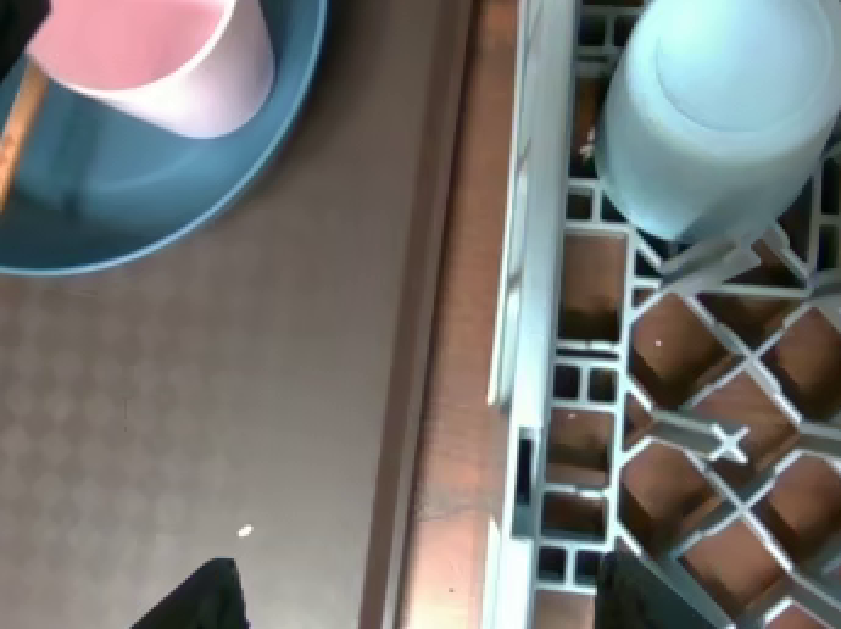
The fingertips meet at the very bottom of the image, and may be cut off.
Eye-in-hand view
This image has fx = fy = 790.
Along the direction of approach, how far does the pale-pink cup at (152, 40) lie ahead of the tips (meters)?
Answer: About 0.200 m.
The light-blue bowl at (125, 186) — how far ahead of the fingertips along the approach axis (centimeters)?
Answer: Around 24.9 cm forward.
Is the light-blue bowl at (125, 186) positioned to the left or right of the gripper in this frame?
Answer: Left, that's it.
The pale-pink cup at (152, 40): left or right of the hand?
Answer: The pale-pink cup at (152, 40)? left.
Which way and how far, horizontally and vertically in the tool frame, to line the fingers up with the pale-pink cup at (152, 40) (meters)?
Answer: It's 0.083 m left and 0.051 m up in the gripper's frame.
